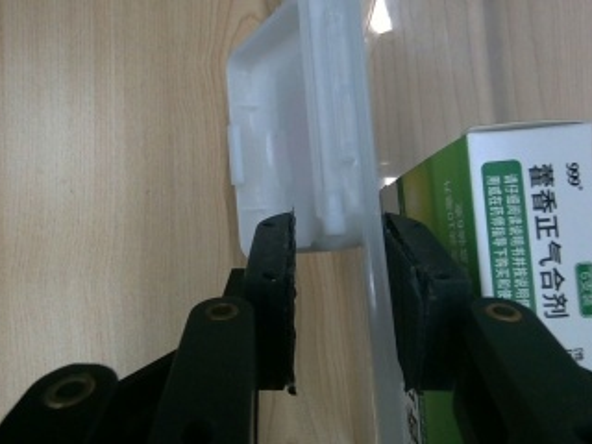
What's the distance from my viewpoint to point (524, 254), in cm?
8.6 centimeters from the camera.

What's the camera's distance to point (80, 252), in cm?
About 18.3 centimeters from the camera.

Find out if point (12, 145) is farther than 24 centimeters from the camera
No

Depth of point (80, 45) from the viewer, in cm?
I'd say 19.0 centimeters.

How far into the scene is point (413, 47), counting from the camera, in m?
Looks like 0.187 meters.

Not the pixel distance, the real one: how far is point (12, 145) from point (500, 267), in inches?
It comes to 8.2 inches.

